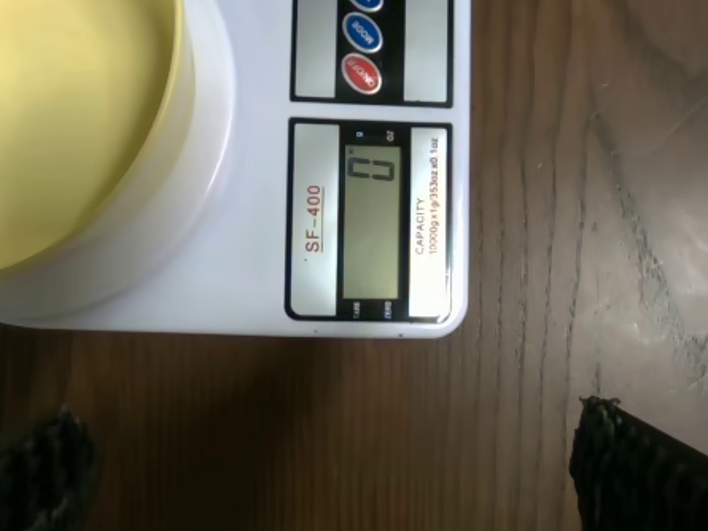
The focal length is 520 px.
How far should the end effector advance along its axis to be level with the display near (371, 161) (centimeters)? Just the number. 10.2
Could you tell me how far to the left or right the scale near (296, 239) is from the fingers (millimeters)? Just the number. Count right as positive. -12
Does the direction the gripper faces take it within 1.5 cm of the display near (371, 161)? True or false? false
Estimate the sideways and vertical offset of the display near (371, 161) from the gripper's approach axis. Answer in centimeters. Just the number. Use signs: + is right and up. [1.3, 2.3]
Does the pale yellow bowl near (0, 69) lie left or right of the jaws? left
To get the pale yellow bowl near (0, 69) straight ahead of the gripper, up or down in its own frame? up
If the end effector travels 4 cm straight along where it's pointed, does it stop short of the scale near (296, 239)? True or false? true
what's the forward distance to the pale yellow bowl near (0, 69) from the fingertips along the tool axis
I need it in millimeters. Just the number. 98
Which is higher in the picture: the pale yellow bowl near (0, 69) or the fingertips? the pale yellow bowl near (0, 69)
